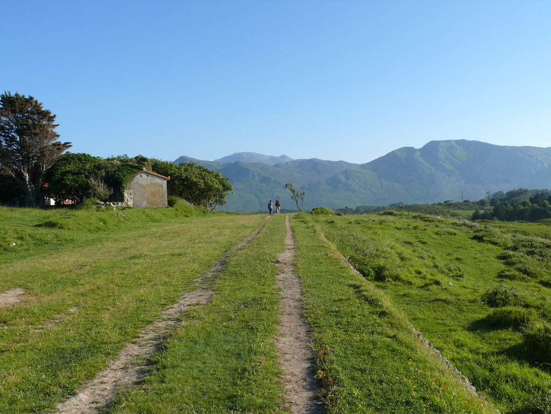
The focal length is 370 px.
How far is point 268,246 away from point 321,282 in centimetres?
749

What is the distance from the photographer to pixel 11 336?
8.05 meters

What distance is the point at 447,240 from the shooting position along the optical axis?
113ft

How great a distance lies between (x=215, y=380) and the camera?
6.07 metres

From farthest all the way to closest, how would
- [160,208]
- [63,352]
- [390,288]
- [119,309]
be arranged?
[160,208] > [390,288] > [119,309] > [63,352]

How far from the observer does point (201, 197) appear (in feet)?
229

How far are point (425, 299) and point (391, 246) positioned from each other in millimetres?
11526

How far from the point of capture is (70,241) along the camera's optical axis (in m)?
22.8

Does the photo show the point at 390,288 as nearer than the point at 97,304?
No

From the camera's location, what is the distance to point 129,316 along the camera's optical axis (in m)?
9.31

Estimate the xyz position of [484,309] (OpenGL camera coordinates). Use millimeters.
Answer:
(7007, -3418, -12477)

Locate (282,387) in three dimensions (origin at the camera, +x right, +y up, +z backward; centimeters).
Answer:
(11, -284, -588)

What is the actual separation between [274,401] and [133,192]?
154 ft

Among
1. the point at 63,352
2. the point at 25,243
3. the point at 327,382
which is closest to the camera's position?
the point at 327,382

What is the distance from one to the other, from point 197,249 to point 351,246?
885 cm

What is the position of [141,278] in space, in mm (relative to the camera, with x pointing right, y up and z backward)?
(-4804, -2571, -13320)

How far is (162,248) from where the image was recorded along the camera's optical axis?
20.6 metres

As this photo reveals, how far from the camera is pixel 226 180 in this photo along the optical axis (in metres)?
78.3

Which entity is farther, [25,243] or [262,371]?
[25,243]

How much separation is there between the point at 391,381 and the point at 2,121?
4820 cm

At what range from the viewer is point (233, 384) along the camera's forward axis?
5.91 m

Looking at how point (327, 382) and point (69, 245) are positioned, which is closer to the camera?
point (327, 382)

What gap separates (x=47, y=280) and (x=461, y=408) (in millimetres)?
13315
